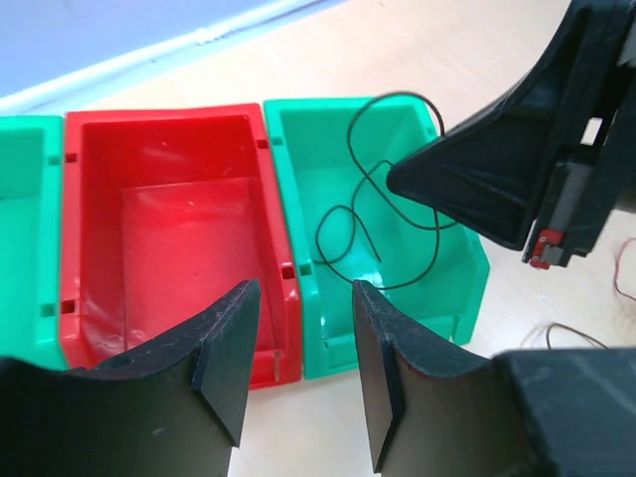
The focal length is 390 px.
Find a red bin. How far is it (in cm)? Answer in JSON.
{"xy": [173, 211], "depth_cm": 30.1}
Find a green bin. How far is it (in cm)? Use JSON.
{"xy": [319, 176], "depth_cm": 33.5}
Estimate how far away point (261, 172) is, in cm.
24.2
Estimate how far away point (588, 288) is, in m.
0.340
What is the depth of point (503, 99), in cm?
15.4
